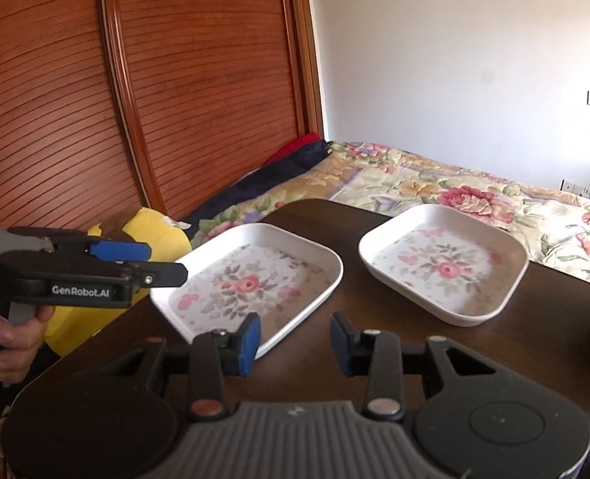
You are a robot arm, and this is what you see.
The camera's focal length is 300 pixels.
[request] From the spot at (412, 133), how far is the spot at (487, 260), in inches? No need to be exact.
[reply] 70 inches
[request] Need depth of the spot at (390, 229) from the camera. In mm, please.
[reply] 297 millimeters
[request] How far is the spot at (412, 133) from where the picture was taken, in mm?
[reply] 1785 millimeters
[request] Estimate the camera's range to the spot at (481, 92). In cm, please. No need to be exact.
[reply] 137 centimeters
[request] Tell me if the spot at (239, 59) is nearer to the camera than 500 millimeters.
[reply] no
